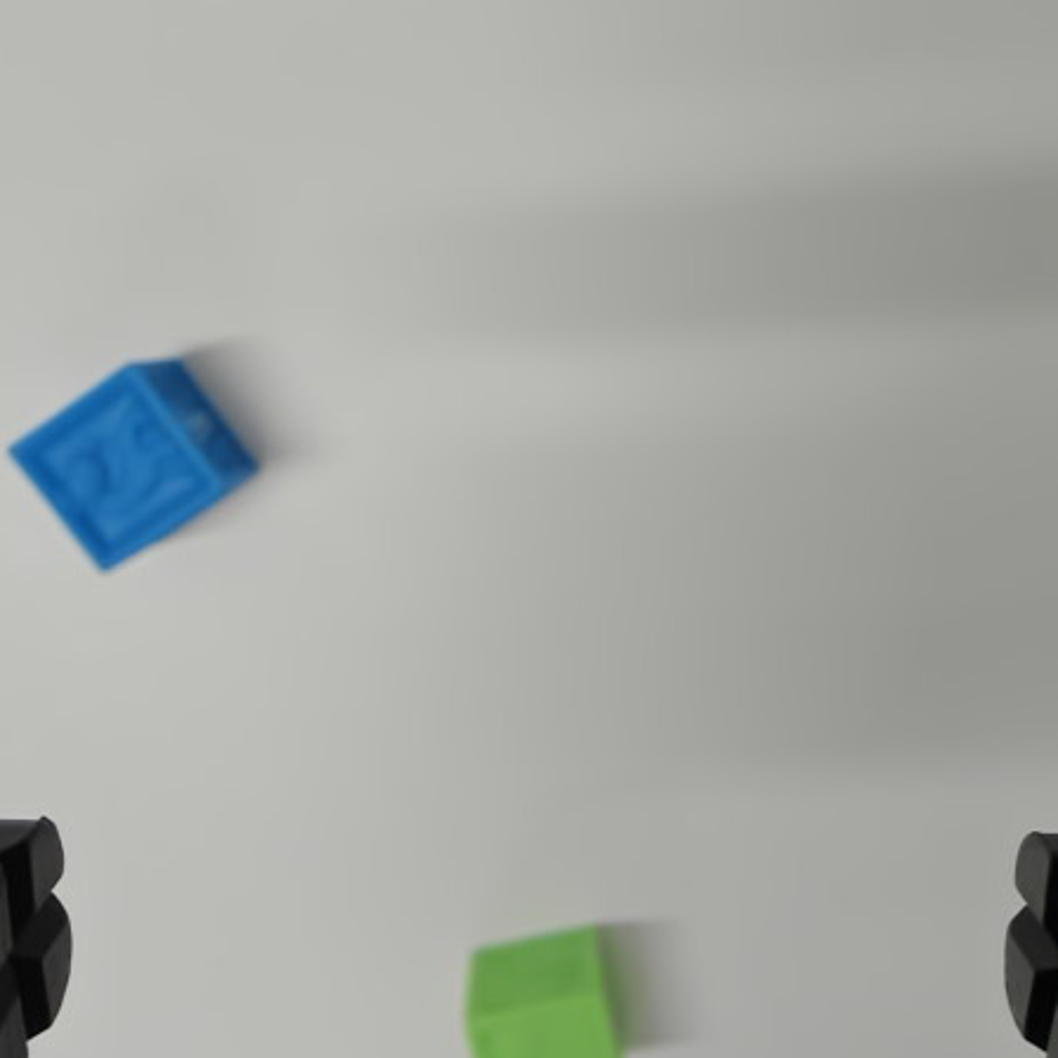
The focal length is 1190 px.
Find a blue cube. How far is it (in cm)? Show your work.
Pixel: (135, 459)
Edge pixels: (58, 514), (213, 401)
Size in the image = sqrt((213 - 58)**2 + (514 - 401)**2) = 192 px
True size ~ 7.0 cm
Distance = focal length * true size / size in the image = 1190 * 7.0 / 192 = 43.4 cm
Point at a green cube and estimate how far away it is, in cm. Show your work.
Pixel: (549, 1023)
Edge pixels: (469, 1032), (614, 1013)
Size in the image = sqrt((614 - 469)**2 + (1032 - 1013)**2) = 146 px
True size ~ 5.5 cm
Distance = focal length * true size / size in the image = 1190 * 5.5 / 146 = 44.8 cm
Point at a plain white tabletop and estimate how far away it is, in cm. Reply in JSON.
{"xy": [735, 445], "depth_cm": 46.5}
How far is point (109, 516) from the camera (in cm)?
42.3
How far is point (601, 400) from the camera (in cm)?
46.2
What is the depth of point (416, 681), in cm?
48.0
